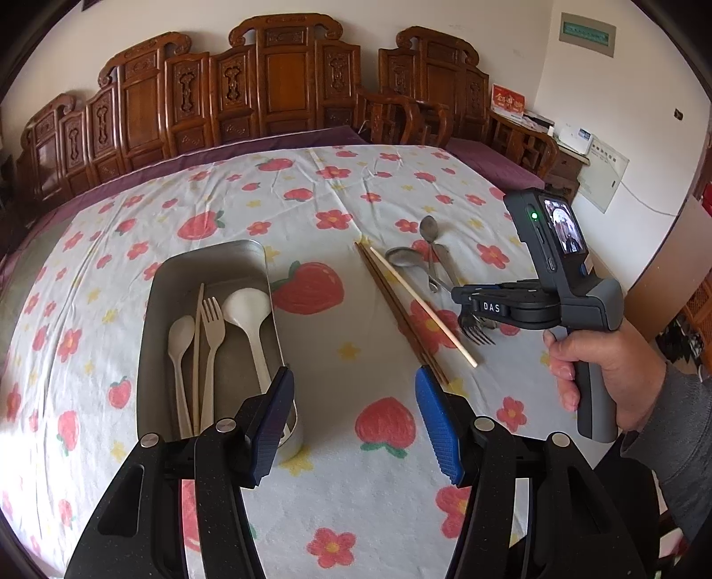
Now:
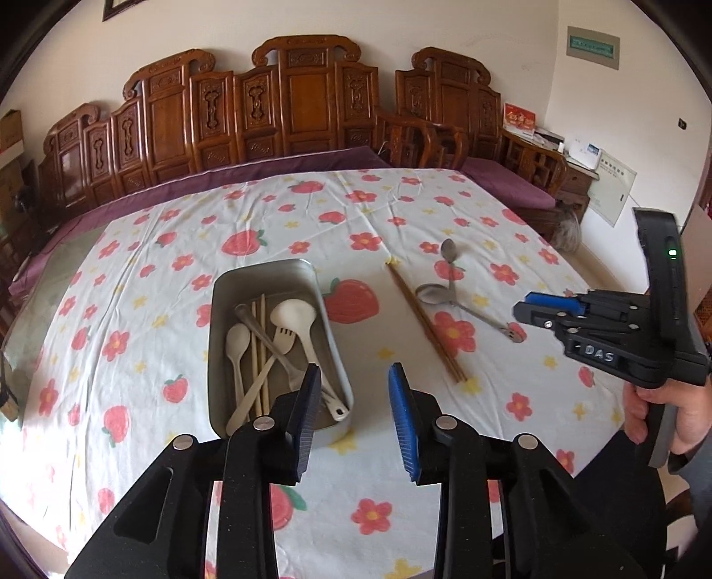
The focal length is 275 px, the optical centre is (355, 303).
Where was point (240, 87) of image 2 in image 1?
[216, 68]
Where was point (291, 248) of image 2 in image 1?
[250, 229]
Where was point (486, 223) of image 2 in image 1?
[471, 201]
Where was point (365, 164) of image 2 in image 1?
[343, 142]
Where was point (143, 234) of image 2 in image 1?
[105, 223]
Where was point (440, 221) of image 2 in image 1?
[420, 198]
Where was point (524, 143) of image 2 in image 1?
[513, 125]
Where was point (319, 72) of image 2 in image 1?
[298, 51]
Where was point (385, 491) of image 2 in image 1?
[347, 520]
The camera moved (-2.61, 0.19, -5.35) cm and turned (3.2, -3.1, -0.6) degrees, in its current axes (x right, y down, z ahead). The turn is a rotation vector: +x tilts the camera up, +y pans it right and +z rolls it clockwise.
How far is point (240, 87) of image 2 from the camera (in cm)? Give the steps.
Same point in image 1: (216, 68)
Lens distortion: too large to triangulate
Estimated depth: about 89.4 cm
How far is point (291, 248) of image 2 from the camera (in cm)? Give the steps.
Same point in image 1: (250, 229)
Lens distortion: too large to triangulate
Estimated depth: about 42.9 cm
